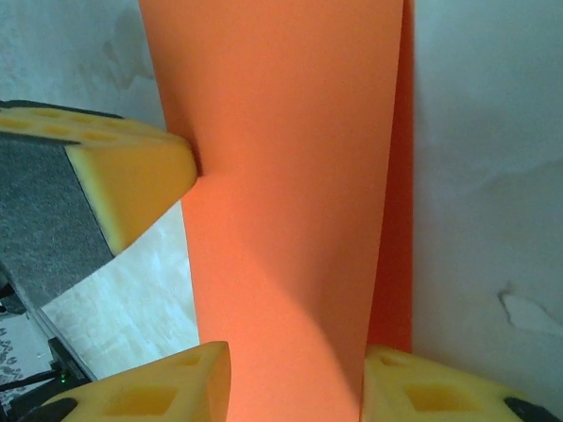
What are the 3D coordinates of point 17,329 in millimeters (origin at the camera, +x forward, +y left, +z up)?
(650, 464, -207)

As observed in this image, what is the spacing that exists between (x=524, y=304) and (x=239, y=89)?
88 millimetres

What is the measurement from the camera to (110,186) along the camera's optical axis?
10.7 cm

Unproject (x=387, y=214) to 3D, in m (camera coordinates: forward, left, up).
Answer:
(0.084, -0.024, -0.001)

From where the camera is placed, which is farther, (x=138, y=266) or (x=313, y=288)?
(x=138, y=266)

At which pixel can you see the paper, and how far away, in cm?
(280, 131), 10.1 cm

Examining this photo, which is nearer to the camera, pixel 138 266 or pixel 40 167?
pixel 40 167

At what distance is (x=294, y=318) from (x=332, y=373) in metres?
0.019

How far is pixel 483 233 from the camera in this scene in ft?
0.230

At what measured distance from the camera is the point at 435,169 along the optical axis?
0.074 meters

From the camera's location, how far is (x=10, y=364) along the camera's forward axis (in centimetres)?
65.0

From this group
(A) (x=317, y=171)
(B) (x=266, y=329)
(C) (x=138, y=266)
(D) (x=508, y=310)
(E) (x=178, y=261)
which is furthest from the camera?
(C) (x=138, y=266)

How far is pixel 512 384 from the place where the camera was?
2.89 inches

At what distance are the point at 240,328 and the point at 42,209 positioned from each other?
3.03 inches

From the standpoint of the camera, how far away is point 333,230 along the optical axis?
9.5cm

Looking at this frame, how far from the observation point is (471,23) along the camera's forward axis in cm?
6.3

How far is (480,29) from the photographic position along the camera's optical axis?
2.44 inches

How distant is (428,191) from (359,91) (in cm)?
2.6
